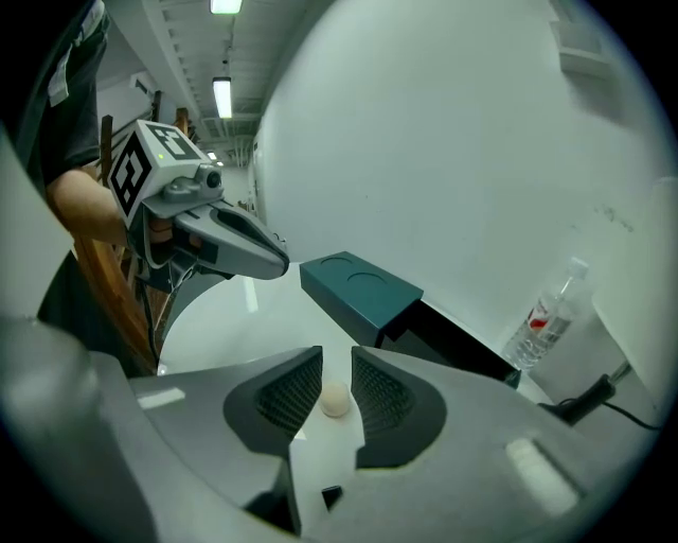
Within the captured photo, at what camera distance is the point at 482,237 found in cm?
23.8

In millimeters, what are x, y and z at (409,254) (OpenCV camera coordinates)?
(194, -39, 403)

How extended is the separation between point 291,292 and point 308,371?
318 millimetres

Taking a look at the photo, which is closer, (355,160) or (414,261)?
(414,261)

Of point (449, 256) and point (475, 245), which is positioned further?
point (449, 256)

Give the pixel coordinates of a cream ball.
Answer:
[335,399]

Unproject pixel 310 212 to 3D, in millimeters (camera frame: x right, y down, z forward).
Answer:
(-152, -329, 904)

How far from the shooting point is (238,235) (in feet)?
0.41

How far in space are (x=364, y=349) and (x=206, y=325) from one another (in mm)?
338

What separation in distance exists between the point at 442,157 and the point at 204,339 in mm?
600

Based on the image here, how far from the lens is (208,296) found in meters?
0.34

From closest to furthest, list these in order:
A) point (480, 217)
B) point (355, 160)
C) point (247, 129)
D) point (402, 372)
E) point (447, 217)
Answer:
point (402, 372), point (480, 217), point (447, 217), point (355, 160), point (247, 129)

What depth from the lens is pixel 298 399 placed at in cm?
7.3

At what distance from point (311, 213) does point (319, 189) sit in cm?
16.7

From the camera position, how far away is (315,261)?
0.39m

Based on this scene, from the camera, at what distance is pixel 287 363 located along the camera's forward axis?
0.08 m

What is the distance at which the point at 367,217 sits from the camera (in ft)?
1.69

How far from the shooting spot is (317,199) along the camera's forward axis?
803 mm
